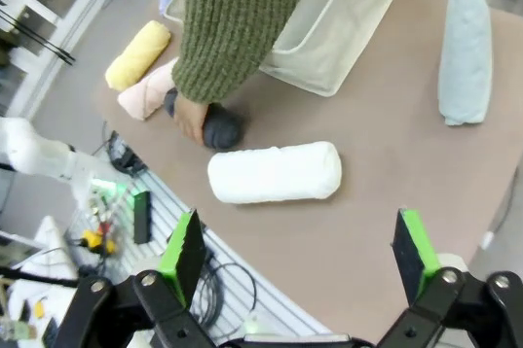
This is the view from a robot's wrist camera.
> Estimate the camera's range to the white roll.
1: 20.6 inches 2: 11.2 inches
1
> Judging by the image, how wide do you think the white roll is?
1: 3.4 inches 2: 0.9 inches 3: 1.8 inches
1
